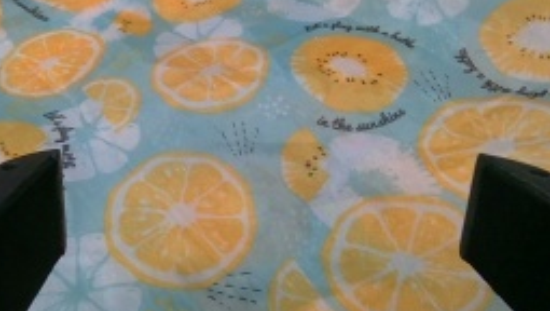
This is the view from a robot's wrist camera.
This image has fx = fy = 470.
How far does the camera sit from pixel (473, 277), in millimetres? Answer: 158 mm.
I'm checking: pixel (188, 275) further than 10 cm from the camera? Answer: Yes.
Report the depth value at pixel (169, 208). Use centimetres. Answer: 17 cm.
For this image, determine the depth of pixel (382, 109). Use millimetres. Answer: 197 mm.
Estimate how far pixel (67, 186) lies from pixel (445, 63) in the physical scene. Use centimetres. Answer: 16 cm.
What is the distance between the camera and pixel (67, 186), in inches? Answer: 7 in.
